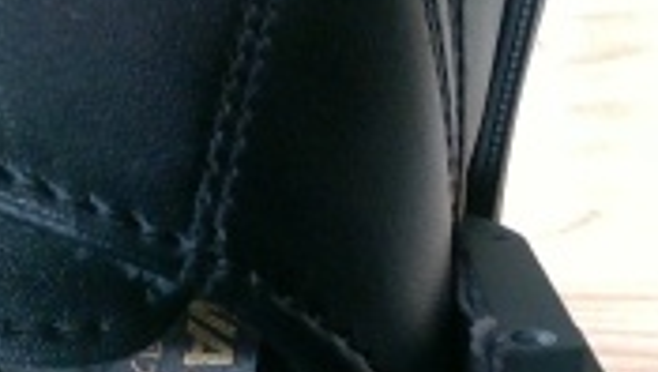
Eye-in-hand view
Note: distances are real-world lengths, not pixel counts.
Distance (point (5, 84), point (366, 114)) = 32 millimeters
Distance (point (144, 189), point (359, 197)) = 21 millimeters
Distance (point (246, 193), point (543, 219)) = 246 millimeters
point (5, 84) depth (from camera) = 61 millimeters
